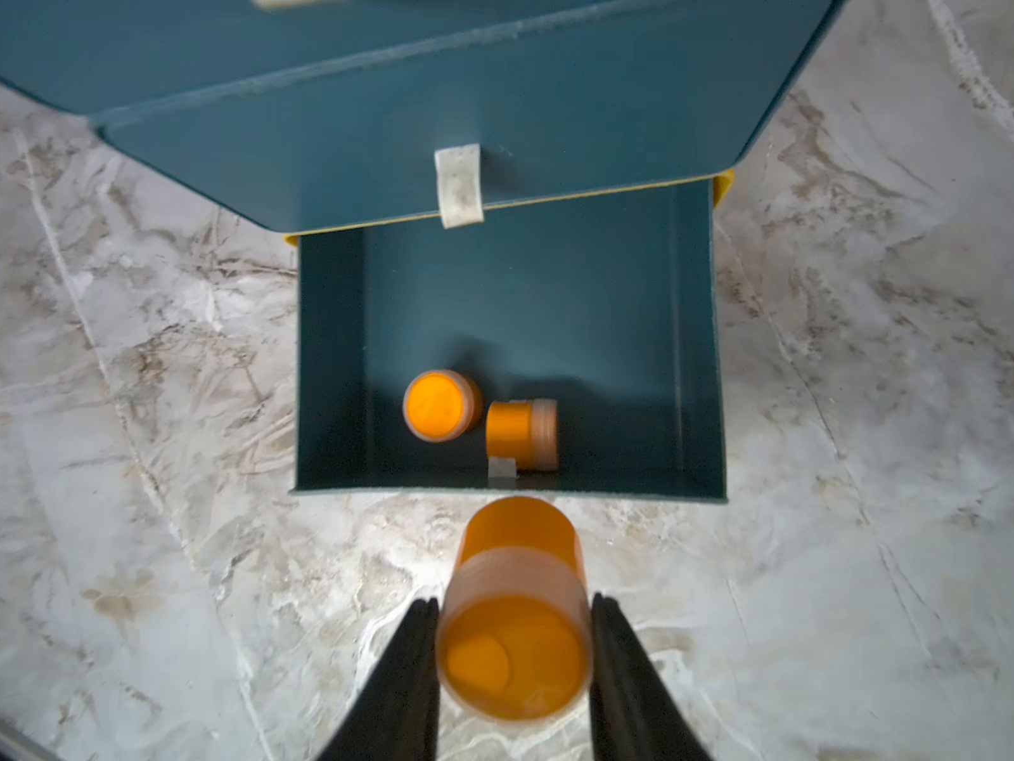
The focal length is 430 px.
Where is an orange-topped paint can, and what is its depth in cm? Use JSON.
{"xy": [514, 630], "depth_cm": 7.7}
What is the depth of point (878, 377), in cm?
21.0
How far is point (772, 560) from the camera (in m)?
0.212
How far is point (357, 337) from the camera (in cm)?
24.5
